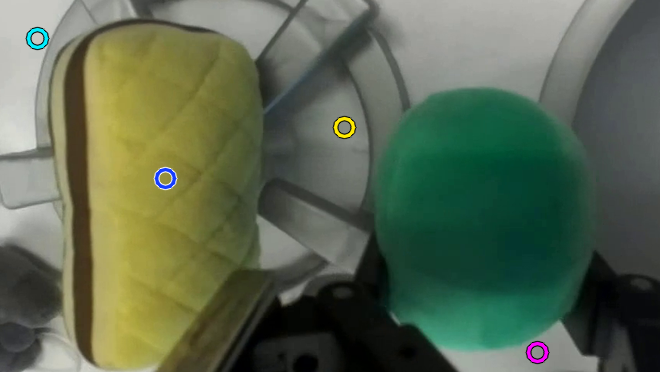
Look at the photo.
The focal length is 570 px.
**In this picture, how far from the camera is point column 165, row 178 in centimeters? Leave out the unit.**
13.5

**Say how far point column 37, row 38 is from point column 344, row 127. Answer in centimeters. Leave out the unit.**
11.8

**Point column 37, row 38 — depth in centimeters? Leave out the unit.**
21.6

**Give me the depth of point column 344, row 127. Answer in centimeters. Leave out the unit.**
18.9

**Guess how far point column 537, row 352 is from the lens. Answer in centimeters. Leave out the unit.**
19.5

